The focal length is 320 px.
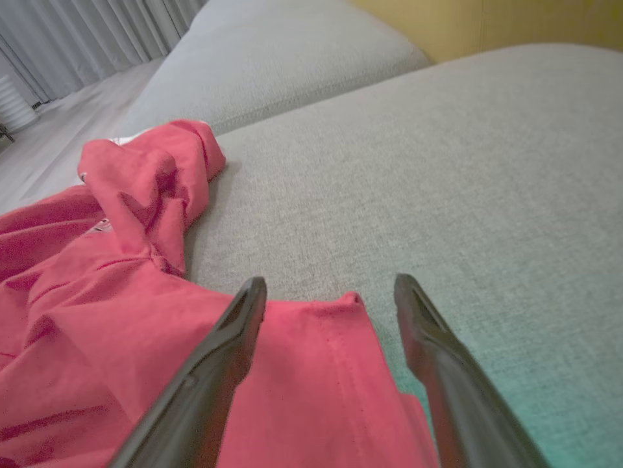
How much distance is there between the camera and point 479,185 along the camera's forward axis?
6.88 inches

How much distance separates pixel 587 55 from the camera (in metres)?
0.285

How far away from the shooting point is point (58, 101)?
3087 mm

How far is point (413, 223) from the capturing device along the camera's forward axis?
166 millimetres

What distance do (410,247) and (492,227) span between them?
4.0 cm

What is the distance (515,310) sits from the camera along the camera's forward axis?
0.120 m

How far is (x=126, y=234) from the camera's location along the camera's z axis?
0.164 metres

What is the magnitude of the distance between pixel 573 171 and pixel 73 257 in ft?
0.871

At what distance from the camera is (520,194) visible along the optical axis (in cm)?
16.2

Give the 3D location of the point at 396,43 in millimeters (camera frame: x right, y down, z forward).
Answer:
(136, -301, 522)

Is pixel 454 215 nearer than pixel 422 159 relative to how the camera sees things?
Yes

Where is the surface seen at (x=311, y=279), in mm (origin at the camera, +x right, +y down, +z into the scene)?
(0, 22, 156)

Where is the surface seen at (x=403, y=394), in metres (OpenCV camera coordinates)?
(0.030, 0.053, 0.101)

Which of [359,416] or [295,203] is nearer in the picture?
[359,416]

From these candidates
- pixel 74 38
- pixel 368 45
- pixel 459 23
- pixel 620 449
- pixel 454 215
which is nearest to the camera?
pixel 620 449

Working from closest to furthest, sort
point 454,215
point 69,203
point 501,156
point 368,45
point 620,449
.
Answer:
point 620,449, point 454,215, point 501,156, point 69,203, point 368,45

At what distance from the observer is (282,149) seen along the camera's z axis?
0.874ft

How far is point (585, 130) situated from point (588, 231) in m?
0.092

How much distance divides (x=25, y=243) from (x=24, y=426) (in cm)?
12.3

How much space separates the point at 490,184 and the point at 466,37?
15.56 inches

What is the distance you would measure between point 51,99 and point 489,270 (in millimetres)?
4204

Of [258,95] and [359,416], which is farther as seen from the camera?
[258,95]

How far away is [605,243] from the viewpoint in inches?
5.13
